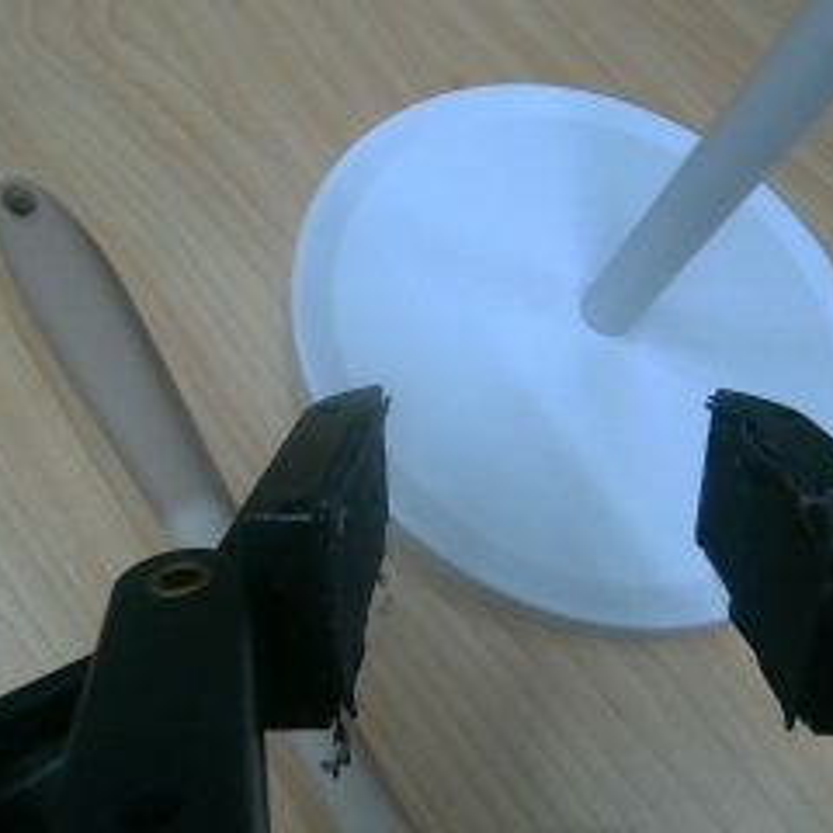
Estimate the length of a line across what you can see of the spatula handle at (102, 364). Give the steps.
True size: about 2.3 cm
Opposite edges: (69, 382), (149, 340)
Apparent size = sqrt((149 - 69)^2 + (382 - 340)^2) = 90 px
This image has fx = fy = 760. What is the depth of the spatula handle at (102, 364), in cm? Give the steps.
Depth = focal length * true size / apparent size = 760 * 2.3 / 90 = 19.4 cm
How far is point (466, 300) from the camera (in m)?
0.25
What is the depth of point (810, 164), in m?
0.34
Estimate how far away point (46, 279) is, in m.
0.21
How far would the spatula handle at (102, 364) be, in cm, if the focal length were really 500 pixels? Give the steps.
Depth = focal length * true size / apparent size = 500 * 2.3 / 90 = 12.8 cm
